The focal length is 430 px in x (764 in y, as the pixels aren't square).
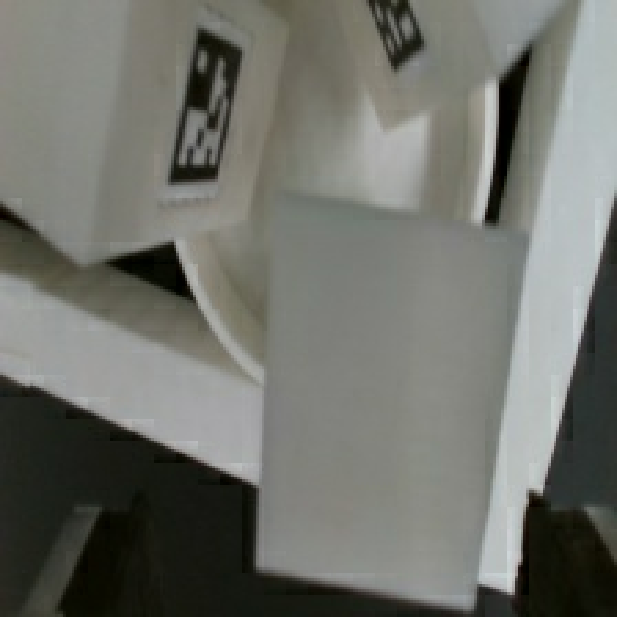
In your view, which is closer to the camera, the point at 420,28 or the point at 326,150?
the point at 420,28

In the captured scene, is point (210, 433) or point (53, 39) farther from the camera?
point (210, 433)

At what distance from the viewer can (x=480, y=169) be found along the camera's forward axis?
5.39 inches

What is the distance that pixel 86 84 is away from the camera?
0.07m

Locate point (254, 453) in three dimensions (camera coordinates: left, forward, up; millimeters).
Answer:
(20, 148, -29)

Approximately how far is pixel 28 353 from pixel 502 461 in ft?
0.52

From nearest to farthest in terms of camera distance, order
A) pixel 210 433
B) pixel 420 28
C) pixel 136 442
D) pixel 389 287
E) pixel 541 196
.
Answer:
pixel 389 287, pixel 420 28, pixel 541 196, pixel 210 433, pixel 136 442

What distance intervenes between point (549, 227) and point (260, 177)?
9.2cm

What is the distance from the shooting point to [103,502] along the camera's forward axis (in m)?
0.19

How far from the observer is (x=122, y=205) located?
0.07 metres

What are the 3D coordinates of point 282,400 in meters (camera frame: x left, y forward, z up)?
(0.004, 0.062, -0.008)

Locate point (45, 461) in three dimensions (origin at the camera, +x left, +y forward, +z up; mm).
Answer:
(117, 191, -39)

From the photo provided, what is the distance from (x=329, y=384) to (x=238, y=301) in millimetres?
89

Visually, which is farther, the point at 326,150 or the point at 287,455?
the point at 326,150

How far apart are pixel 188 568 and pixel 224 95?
0.14 meters

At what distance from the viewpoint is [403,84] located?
0.323ft

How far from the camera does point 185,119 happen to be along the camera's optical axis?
86 mm

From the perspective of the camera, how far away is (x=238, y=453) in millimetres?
148

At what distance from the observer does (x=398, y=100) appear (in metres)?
0.10

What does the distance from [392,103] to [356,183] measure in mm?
43

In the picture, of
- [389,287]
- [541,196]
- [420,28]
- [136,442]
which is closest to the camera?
[389,287]

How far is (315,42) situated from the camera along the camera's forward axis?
145 mm

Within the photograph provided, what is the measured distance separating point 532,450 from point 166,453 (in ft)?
0.45
